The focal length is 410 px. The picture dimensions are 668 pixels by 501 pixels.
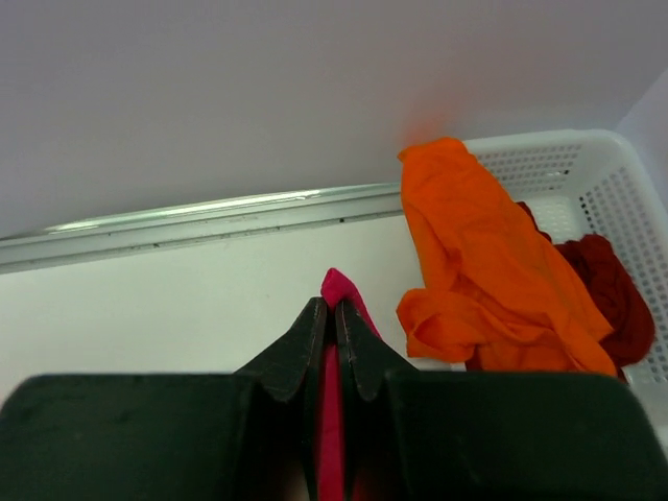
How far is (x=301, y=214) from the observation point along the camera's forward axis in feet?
2.001

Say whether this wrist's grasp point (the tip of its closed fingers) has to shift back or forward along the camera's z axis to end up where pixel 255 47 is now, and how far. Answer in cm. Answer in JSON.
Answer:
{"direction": "forward", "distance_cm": 20.4}

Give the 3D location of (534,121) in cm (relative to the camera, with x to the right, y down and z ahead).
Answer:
(25.1, -15.6, 50.0)

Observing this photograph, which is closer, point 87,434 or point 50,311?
point 87,434

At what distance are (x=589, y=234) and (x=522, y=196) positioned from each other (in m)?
0.102

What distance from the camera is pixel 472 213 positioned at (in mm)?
459

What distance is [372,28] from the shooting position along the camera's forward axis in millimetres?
351

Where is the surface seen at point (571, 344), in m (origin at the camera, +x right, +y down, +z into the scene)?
(0.228, 0.091, 0.385)

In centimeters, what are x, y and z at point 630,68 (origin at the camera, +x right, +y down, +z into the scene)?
(32.2, -19.3, 43.5)

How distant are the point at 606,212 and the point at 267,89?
446mm

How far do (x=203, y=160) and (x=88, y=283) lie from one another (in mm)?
266

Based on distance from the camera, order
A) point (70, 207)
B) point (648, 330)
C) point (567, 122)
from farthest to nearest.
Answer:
point (70, 207) → point (567, 122) → point (648, 330)

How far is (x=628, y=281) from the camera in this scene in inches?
18.74

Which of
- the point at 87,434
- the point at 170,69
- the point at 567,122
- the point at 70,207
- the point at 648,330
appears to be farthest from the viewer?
the point at 70,207

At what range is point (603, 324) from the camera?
46.3 cm

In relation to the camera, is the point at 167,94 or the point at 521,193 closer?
the point at 167,94

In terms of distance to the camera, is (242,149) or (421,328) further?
(242,149)

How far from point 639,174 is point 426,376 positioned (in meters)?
0.578

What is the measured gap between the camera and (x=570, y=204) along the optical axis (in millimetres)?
572

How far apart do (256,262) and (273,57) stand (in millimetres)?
293

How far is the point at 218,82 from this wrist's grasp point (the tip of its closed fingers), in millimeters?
314

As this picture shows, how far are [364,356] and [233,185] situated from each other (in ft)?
1.652

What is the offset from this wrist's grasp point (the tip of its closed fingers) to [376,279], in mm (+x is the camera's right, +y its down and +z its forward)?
(62, 20, 411)

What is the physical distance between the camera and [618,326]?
1.525 feet

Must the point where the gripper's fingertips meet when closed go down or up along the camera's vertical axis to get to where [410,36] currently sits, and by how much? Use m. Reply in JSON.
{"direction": "up", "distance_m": 0.210}

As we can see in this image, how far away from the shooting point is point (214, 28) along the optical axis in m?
0.331

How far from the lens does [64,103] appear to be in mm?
384
